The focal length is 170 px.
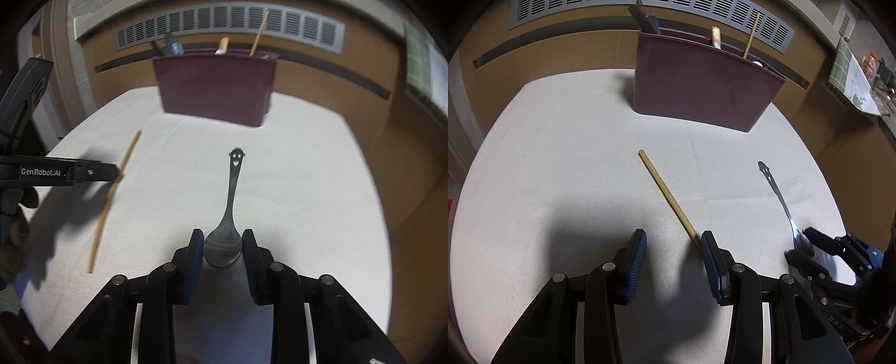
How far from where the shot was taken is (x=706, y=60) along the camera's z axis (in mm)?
139

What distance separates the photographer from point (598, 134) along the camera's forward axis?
170mm

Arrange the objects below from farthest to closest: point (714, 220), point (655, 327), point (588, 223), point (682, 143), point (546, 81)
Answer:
point (546, 81), point (682, 143), point (714, 220), point (588, 223), point (655, 327)

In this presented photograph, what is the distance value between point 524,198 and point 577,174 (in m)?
0.060

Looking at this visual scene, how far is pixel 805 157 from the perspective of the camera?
0.855ft

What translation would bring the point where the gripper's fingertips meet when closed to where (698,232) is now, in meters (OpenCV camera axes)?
(0.022, 0.001, 0.008)

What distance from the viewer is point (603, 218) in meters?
0.126

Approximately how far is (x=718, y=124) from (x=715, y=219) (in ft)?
0.464

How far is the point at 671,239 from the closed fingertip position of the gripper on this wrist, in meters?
0.004

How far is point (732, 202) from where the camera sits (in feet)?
0.530

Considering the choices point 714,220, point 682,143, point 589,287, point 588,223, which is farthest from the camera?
point 682,143

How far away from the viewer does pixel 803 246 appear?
14.6 cm

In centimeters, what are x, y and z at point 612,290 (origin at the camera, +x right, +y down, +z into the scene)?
(-2.8, 4.7, 6.6)

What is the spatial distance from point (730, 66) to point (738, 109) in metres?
0.066

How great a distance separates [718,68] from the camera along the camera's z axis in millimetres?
148

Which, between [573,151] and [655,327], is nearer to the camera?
[655,327]

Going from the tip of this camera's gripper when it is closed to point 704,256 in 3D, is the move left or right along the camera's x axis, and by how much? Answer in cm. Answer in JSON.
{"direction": "right", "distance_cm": 2.1}

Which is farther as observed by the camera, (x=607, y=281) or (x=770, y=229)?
(x=770, y=229)

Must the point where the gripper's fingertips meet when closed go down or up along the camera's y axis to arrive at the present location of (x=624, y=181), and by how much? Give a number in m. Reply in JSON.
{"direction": "up", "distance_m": 0.042}

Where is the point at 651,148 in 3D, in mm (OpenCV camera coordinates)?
(-21, -43, 175)

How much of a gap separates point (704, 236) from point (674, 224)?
0.103 ft

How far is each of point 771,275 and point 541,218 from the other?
0.212m

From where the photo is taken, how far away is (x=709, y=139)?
20.4cm

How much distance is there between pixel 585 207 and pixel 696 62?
17.5 cm

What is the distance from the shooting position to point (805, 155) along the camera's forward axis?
26.5 centimetres

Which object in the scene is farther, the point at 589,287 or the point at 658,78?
the point at 658,78

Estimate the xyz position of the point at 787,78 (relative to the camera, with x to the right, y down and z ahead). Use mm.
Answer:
(301, -292, 306)
